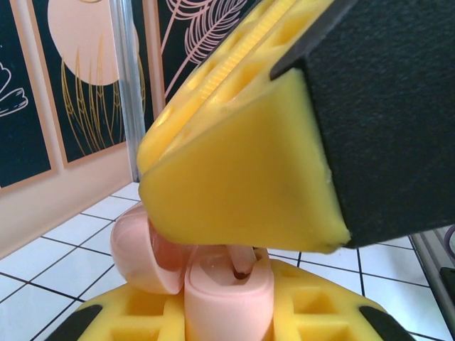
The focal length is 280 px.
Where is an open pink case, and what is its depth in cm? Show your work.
Pixel: (222, 288)
Edge pixels: (112, 252), (272, 310)
Apparent span = sqrt((272 - 112)**2 + (310 - 252)**2) = 170 px
True span ~ 3.7 cm
Distance from the camera = focal length * true span / apparent span = 280 * 3.7 / 170 = 6.1 cm
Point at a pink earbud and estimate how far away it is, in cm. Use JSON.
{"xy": [242, 261], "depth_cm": 6.5}
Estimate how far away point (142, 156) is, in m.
0.07
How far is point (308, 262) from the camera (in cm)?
48.5
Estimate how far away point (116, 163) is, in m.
0.80
